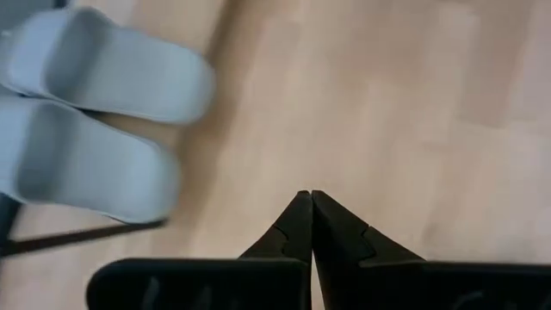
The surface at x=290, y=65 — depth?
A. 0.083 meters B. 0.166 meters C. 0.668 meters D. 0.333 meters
D
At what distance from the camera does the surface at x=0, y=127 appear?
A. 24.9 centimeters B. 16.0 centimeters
A
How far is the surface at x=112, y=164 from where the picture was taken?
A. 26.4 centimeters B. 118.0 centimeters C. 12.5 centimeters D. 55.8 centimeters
A
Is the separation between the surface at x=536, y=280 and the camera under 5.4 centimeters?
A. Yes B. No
A
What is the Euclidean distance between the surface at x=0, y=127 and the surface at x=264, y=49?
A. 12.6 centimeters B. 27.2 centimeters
B
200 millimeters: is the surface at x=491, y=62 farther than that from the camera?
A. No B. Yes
B
